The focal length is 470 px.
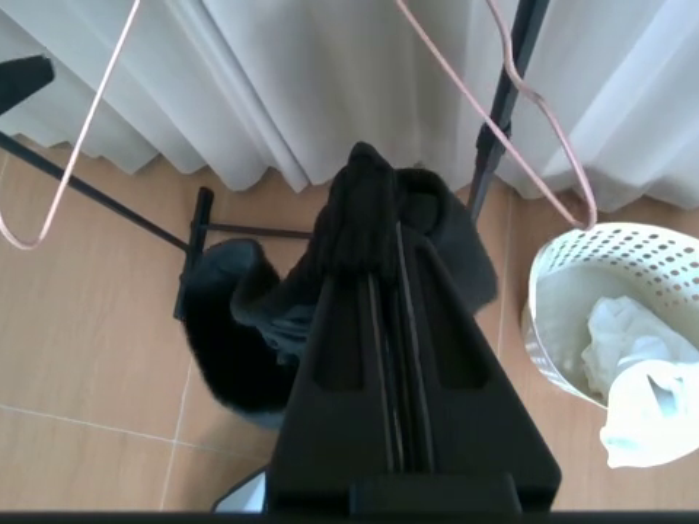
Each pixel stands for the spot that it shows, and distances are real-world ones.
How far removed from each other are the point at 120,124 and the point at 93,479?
993mm

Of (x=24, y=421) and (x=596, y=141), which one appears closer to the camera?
(x=596, y=141)

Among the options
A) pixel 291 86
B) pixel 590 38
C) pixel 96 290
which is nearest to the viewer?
pixel 590 38

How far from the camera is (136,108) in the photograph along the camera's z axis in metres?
1.106

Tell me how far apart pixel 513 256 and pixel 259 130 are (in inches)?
29.78

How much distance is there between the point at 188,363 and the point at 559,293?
3.392 ft

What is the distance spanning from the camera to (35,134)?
1.533 m

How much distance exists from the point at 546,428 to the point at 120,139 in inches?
55.52

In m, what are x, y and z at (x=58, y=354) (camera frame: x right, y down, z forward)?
(-0.882, 0.281, 1.433)

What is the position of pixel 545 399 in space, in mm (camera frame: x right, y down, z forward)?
(500, 351, 1223)

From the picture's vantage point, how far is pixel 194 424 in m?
1.323

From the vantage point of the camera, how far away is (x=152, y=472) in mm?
1306

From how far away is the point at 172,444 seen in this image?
131.7cm

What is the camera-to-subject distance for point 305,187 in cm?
144.7

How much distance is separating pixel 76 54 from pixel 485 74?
2.521ft

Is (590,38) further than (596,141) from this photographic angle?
No

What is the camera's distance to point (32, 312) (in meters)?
1.481

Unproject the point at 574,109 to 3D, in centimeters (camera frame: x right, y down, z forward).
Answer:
(41.0, -27.8, 87.1)

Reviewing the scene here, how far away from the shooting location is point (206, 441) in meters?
1.307

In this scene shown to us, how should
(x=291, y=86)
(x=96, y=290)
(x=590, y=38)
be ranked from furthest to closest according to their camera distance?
(x=96, y=290)
(x=291, y=86)
(x=590, y=38)

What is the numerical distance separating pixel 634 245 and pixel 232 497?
40.86 inches

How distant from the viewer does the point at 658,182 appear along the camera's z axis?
3.861 ft
